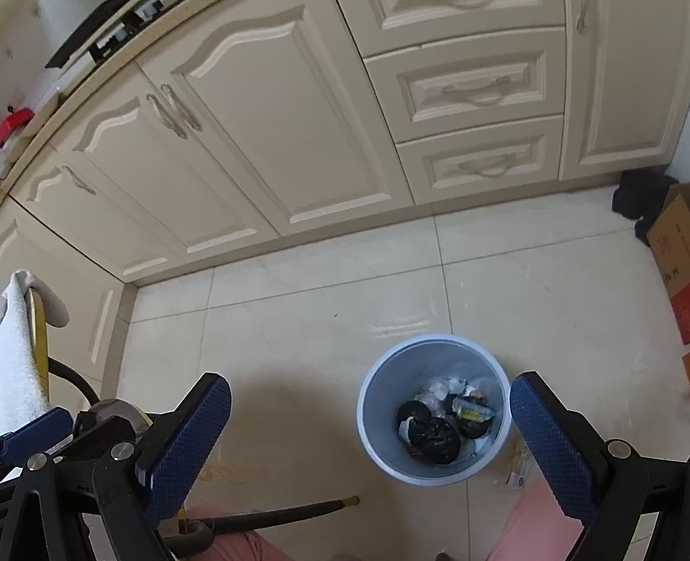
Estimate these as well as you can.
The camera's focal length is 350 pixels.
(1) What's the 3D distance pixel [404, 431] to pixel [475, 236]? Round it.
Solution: 0.54 meters
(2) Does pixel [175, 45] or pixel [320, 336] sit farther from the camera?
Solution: Pixel [320, 336]
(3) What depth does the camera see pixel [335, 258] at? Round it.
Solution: 1.03 meters
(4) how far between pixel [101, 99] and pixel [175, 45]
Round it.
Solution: 0.24 meters
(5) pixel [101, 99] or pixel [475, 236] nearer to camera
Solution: Pixel [101, 99]
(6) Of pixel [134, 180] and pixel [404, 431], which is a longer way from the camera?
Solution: Pixel [134, 180]
